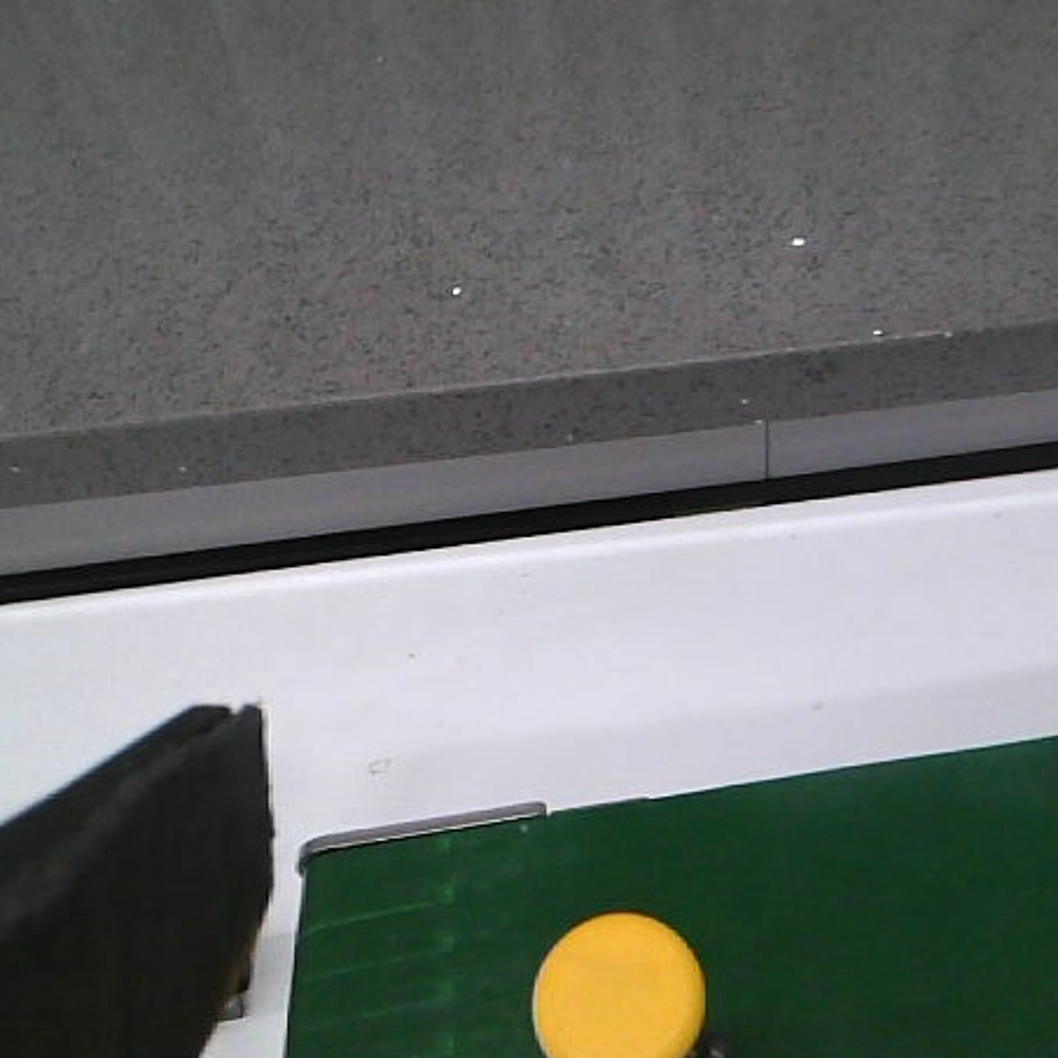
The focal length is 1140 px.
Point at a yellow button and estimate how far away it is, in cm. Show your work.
Location: (617, 991)
Endpoints: (533, 1003), (704, 1003)
Span in the image = 704 − 533 = 171 px
Physical span ≈ 3.7 cm
Distance from the camera = focal length × physical span / span in the image = 1140 × 3.7 / 171 = 24.7 cm
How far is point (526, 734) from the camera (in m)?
0.464
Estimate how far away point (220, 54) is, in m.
0.713
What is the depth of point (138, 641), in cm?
51.4
